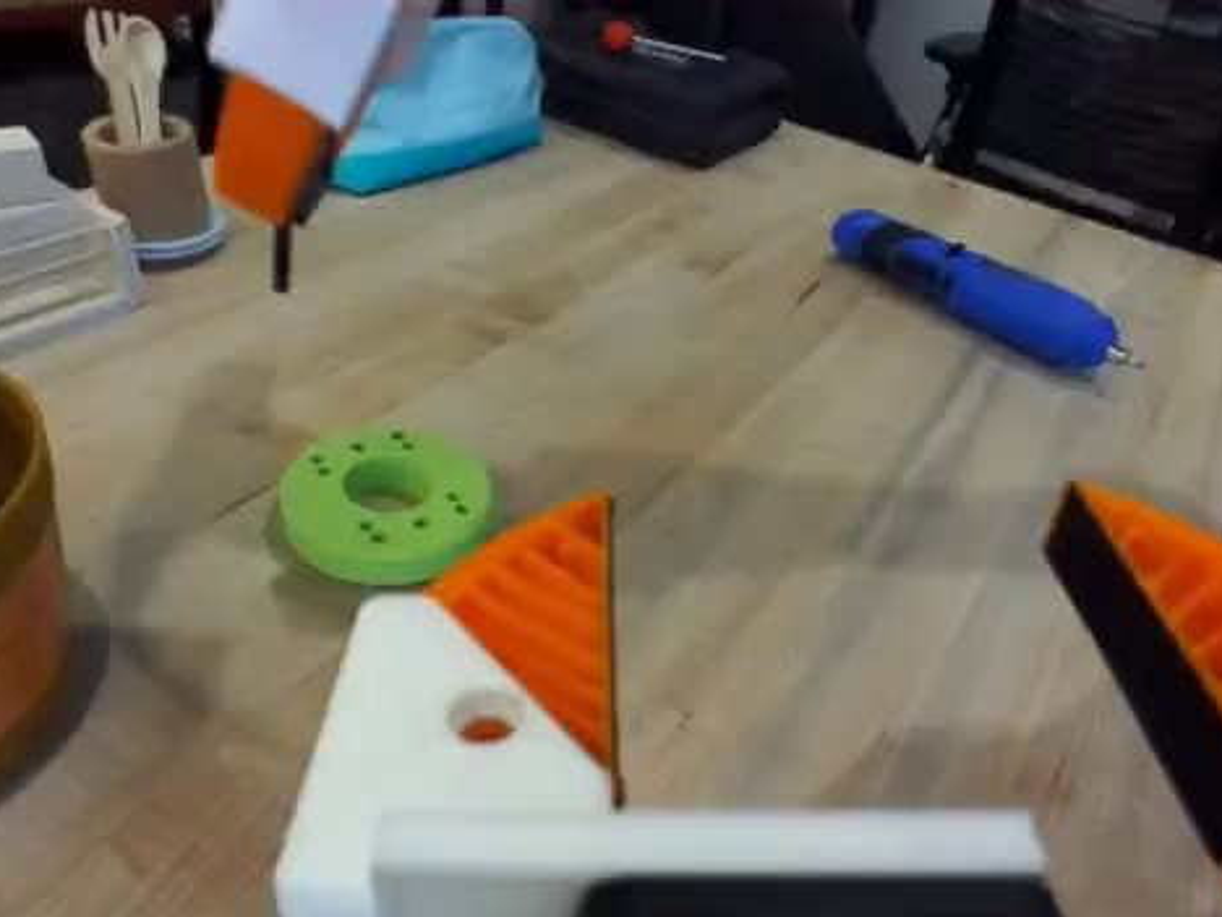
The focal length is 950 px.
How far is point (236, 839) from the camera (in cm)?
29.3
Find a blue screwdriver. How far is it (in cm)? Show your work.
Position in the image: (977, 283)
Endpoints: (840, 219), (1125, 362)
Span in pixels = √((1125 − 840)² + (362 − 219)²) = 319 px
True span ≈ 21.2 cm
Depth = focal length × true span ÷ span in pixels = 950 × 21.2 ÷ 319 = 63.1 cm
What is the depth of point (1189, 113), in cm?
149.6
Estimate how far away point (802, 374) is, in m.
0.561
